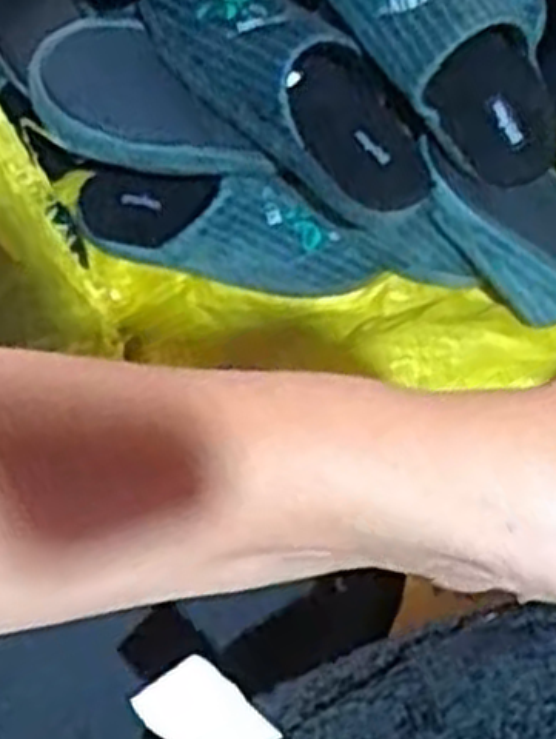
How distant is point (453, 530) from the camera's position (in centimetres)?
28.1

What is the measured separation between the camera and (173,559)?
0.984 ft

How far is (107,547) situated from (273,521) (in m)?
0.04

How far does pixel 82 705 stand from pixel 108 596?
0.379 feet

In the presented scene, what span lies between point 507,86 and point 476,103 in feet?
0.08

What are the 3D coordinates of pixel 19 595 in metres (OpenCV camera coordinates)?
(-0.066, 0.058, 0.305)

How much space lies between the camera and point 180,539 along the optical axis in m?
0.29

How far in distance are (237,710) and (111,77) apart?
1.988ft

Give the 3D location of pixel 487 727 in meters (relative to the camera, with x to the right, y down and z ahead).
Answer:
(0.059, 0.101, 0.322)

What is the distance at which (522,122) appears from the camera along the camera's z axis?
0.85 metres

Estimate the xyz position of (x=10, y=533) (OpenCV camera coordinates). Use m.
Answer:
(-0.066, 0.041, 0.293)

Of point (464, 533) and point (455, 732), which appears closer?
point (464, 533)

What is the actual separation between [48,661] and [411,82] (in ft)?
1.75

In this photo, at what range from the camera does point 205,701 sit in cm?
35.9

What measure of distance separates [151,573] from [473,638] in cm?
9.8

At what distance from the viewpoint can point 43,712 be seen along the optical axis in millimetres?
412

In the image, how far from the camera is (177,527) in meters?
0.29

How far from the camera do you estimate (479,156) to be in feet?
2.85

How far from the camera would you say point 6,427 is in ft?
0.97
